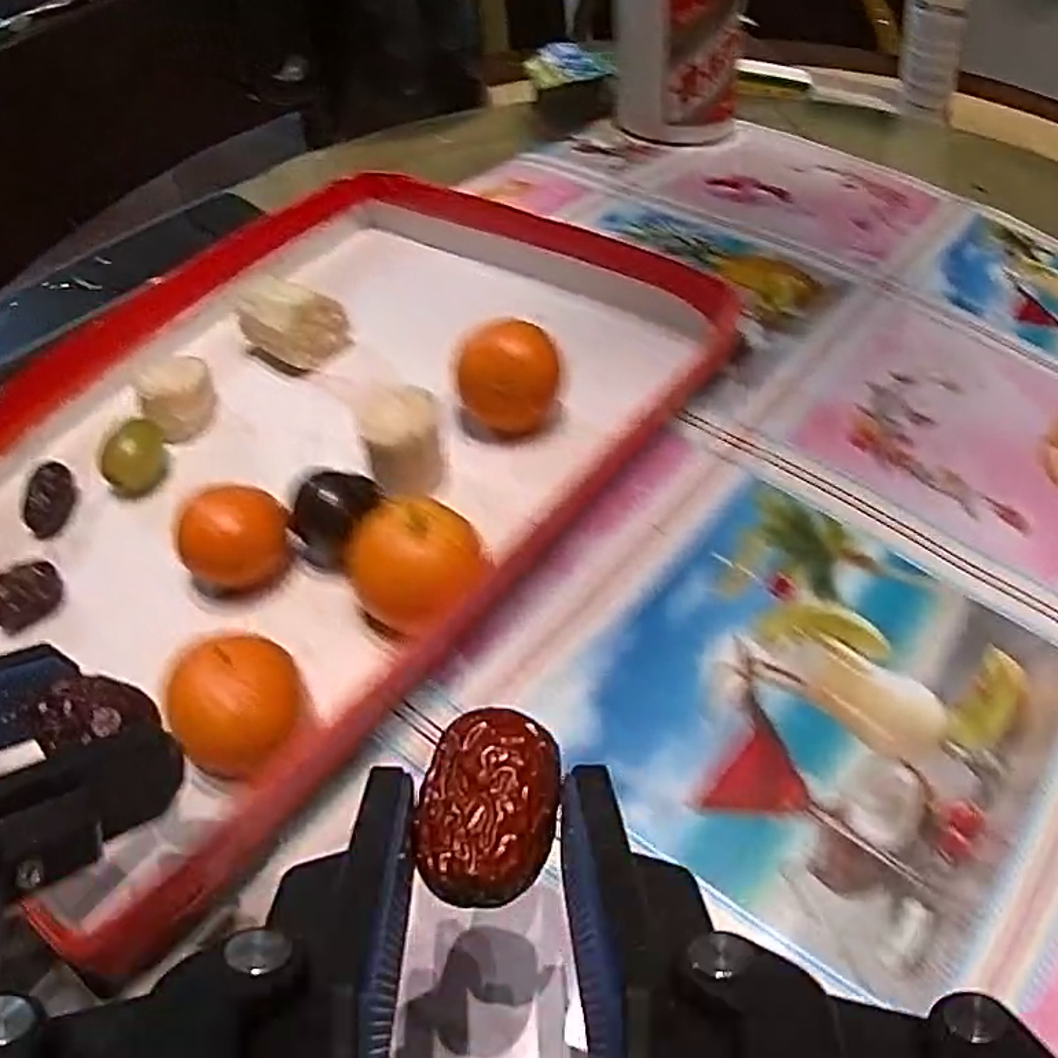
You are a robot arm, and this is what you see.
Straight-line distance, the red-rimmed white tray at column 418, row 263 to the dark fruit at column 334, row 504: 6.8 inches.
A grasp on the redder date at column 487, row 808 requires a jaw opening of about 0.7 inches.
Between the green fruit at column 135, row 455 and the redder date at column 487, row 808, the distance is 8.2 inches.
